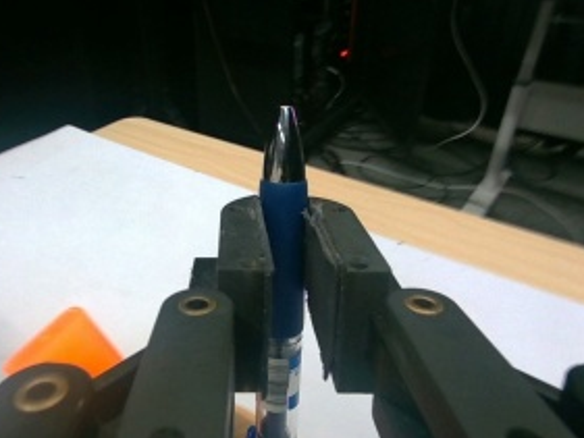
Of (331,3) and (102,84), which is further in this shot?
(331,3)

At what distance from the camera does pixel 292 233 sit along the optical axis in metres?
0.099

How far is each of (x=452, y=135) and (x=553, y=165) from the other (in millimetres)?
359

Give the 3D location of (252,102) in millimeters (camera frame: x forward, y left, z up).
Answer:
(1424, 128, 370)

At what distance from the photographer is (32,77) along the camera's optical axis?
3.549ft

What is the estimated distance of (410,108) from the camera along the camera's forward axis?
150.4cm

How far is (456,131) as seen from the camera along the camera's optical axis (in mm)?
1839

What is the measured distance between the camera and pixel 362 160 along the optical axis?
67.15 inches

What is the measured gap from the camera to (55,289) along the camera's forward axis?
0.286m

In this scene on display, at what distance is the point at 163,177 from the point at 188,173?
24mm

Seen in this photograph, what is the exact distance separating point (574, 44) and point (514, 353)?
1422mm

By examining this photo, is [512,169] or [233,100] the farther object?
[512,169]

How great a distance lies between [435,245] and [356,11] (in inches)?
60.95

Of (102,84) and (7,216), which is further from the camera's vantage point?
(102,84)

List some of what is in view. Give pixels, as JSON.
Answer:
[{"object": "blue pen", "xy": [281, 262]}]

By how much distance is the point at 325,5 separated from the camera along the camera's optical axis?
1669mm

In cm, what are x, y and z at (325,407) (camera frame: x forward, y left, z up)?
(23.0, -1.6, -9.4)

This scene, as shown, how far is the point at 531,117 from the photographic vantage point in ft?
4.640
